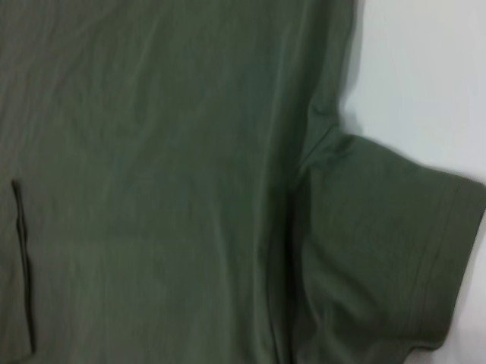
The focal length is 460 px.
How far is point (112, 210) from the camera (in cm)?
38.5
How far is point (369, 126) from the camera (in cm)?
26.8
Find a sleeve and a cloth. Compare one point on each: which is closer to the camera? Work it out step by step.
Sleeve: at (385, 224), depth ≈ 24.7 cm
Cloth: at (194, 216), depth ≈ 32.9 cm
Comparison: 24.7 < 32.9
Closer: sleeve
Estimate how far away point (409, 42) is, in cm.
26.6
